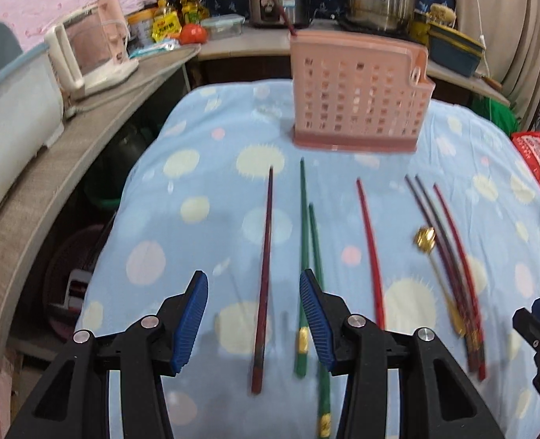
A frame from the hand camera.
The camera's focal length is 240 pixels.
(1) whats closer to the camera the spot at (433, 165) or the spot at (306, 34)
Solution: Comparing how far the spot at (433, 165) and the spot at (306, 34) are from the camera, the nearer is the spot at (306, 34).
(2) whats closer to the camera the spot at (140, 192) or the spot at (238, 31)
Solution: Comparing how far the spot at (140, 192) and the spot at (238, 31) are from the camera, the nearer is the spot at (140, 192).
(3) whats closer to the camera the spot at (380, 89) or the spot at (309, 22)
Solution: Comparing how far the spot at (380, 89) and the spot at (309, 22) are from the camera, the nearer is the spot at (380, 89).
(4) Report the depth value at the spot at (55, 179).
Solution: Relative to the camera, the spot at (55, 179) sits at a depth of 22.3 centimeters.
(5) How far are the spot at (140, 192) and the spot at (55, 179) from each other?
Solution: A straight line from the spot at (140, 192) to the spot at (55, 179) would be 12.7 centimeters long.
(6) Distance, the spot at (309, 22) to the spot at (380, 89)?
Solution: The Euclidean distance from the spot at (309, 22) to the spot at (380, 89) measures 81.5 centimeters.
